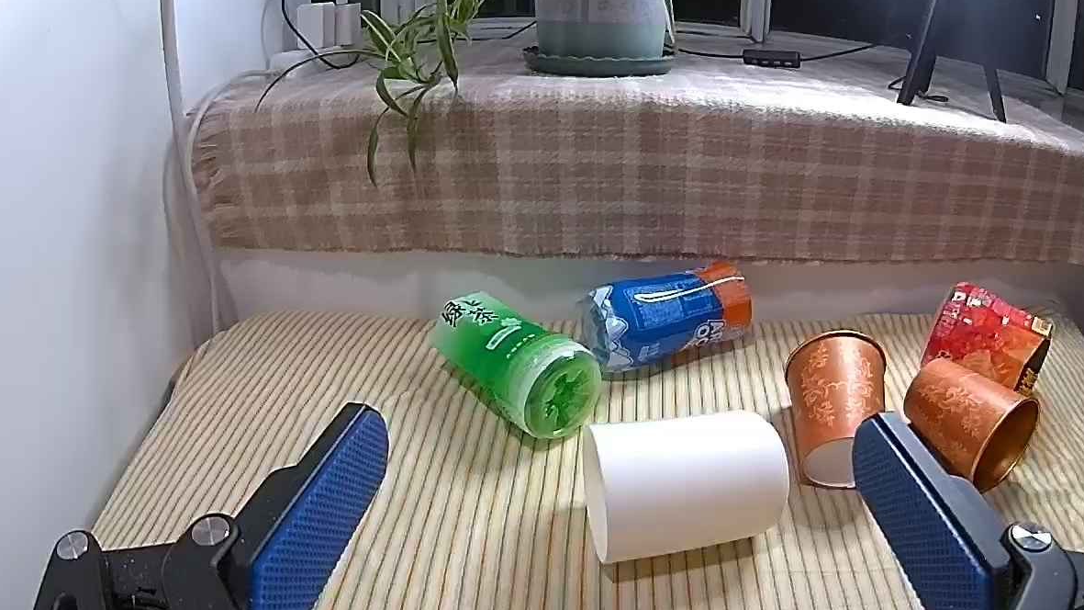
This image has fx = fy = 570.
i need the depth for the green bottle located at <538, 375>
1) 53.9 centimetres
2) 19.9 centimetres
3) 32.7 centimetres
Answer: 3) 32.7 centimetres
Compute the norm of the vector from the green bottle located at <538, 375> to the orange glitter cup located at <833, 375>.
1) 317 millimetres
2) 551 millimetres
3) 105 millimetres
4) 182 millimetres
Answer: 4) 182 millimetres
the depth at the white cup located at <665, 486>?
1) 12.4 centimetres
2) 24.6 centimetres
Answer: 2) 24.6 centimetres
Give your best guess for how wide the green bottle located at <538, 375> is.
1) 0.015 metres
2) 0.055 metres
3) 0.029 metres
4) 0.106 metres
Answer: 2) 0.055 metres
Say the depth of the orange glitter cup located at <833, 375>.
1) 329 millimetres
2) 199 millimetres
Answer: 1) 329 millimetres
